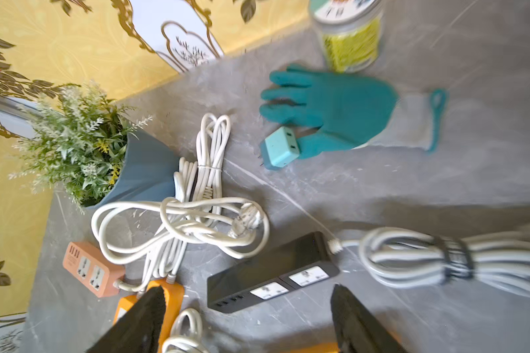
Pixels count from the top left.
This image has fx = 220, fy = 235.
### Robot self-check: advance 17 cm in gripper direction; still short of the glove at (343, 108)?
yes

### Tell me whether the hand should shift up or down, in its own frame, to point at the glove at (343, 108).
up

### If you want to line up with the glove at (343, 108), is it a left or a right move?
right

